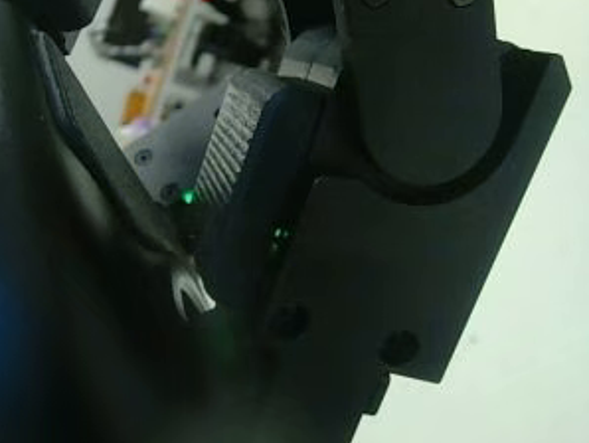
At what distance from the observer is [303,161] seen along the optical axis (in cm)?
7.4

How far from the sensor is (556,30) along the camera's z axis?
0.786 ft

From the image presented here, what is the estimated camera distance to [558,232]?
0.214 meters

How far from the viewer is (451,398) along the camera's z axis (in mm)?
246
